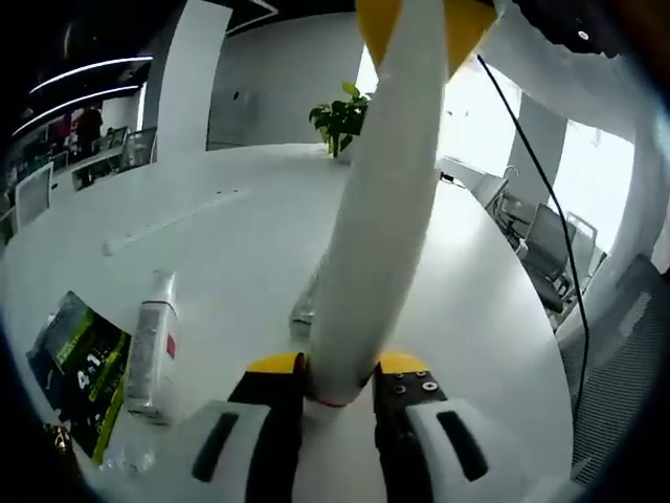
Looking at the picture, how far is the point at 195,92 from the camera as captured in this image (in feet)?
5.432

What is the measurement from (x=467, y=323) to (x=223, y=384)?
225 millimetres

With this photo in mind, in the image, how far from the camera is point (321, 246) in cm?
26.9

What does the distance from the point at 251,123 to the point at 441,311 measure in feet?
10.386

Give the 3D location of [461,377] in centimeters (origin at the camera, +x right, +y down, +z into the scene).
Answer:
(9.9, 10.2, 13.8)

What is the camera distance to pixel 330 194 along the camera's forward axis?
452 mm

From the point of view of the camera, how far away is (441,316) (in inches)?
7.77

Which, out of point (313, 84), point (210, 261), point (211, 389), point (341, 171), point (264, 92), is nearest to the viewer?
point (211, 389)

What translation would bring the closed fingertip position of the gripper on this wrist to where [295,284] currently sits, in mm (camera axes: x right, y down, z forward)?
(-38, -20, 79)

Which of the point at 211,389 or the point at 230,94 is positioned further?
the point at 230,94

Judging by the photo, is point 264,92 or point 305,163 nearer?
point 305,163

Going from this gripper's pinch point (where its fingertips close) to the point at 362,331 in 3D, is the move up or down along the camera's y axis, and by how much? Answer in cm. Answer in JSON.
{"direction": "up", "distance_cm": 2.4}

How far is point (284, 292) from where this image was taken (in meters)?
0.191

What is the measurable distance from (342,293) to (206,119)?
308.7 centimetres

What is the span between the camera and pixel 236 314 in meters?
0.158

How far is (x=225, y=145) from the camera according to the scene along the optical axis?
2700mm

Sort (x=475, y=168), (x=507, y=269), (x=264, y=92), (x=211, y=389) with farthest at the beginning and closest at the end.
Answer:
(x=264, y=92) → (x=475, y=168) → (x=507, y=269) → (x=211, y=389)

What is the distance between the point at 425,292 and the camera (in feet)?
0.745

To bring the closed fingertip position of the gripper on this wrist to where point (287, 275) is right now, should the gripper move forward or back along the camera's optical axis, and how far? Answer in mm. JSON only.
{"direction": "forward", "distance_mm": 89}

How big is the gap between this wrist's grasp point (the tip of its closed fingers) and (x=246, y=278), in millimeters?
115

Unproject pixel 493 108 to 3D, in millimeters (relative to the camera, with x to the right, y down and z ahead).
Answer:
(1605, -1491, 1502)

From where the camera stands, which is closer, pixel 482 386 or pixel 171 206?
pixel 482 386

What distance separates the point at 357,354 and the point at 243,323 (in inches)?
4.44

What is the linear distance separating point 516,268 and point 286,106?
283.8cm

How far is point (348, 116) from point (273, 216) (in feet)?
2.139

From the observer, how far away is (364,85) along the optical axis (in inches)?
74.79

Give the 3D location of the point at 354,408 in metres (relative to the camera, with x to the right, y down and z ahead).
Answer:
(0.010, 0.098, 0.114)
